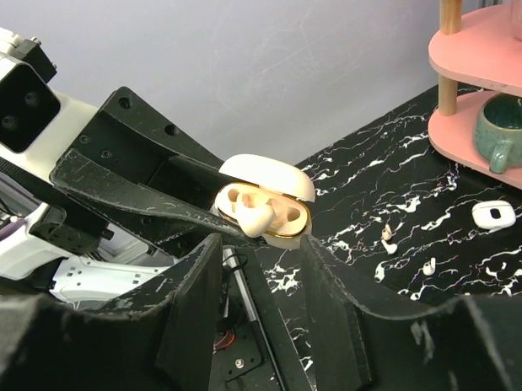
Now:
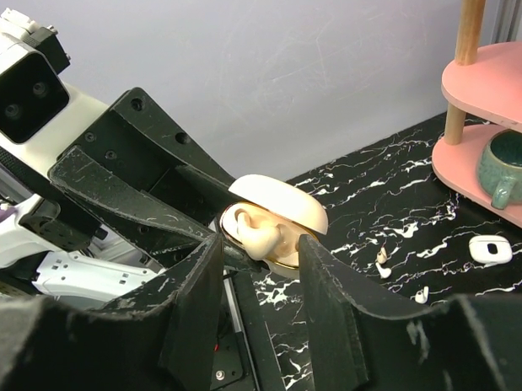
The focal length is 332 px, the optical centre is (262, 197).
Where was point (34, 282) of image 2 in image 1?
[51, 290]
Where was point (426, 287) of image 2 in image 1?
[433, 259]
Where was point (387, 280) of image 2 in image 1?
[394, 255]
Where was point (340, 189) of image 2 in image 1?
[340, 172]
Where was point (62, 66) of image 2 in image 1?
[50, 74]
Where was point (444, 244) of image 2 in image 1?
[448, 215]
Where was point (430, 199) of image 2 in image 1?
[430, 172]
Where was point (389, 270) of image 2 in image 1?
[395, 246]
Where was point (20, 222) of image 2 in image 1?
[30, 232]
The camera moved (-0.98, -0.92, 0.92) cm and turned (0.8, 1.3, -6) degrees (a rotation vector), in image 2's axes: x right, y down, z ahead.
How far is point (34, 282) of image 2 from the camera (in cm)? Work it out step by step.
Same point in image 1: (51, 290)
Lens distortion: small
Corrected for the turn = (51, 290) rotated by (-0.8, -1.3, 6) degrees = (30, 273)
Disparity in y = 273 - 282 = -9 px, too small to triangulate
Depth by eye ≈ 46.1 cm
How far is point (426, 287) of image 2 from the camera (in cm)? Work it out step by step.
Same point in image 1: (433, 259)
Lens distortion: small
Corrected for the turn = (433, 259) rotated by (-0.8, -1.3, 6) degrees = (417, 280)
Disparity in x = 417 - 426 = -9 px, too small to triangulate
Depth by eye ≈ 50.4 cm
